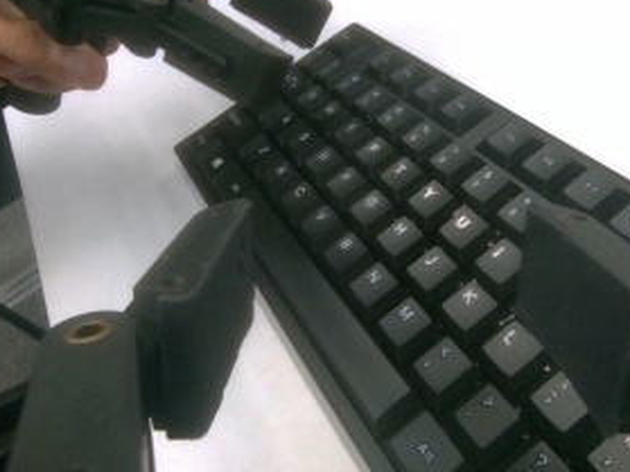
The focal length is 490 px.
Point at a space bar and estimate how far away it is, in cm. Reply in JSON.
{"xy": [371, 382], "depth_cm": 15.5}
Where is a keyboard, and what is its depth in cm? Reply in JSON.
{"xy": [391, 172], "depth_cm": 20.2}
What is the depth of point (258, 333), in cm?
19.9
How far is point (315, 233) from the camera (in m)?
0.20
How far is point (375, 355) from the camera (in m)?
0.16
